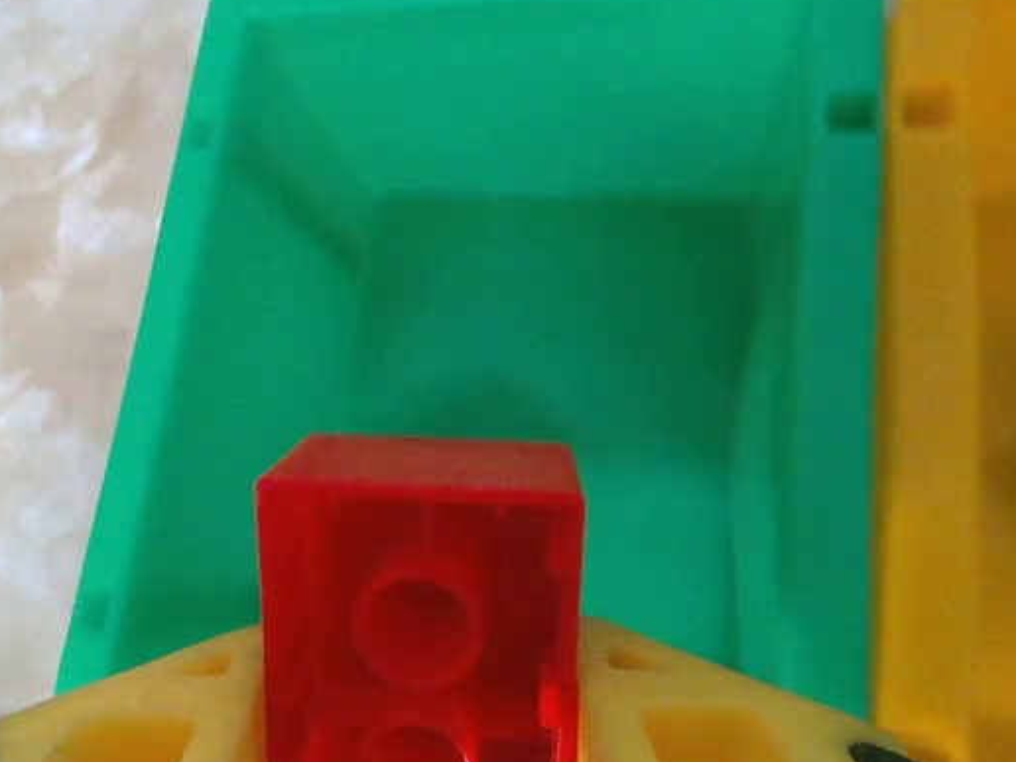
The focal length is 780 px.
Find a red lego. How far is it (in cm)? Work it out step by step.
Pixel: (424, 560)
Endpoints: (264, 635), (575, 635)
Span in pixels = 575 - 264 = 311 px
True span ≈ 3.1 cm
Depth = focal length · true span / span in pixels = 780 · 3.1 / 311 = 7.8 cm
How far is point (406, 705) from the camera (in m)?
0.079
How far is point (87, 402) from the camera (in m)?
0.237
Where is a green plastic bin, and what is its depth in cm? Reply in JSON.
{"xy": [546, 195], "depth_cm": 20.5}
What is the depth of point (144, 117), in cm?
25.6
